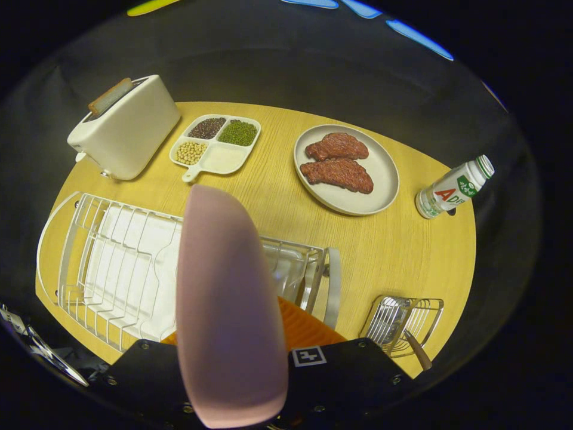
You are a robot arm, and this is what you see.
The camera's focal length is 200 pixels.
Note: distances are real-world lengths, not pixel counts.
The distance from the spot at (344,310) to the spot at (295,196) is twenty-two centimetres.
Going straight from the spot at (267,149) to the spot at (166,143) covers twenty-three centimetres.
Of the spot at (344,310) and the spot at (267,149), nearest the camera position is the spot at (344,310).
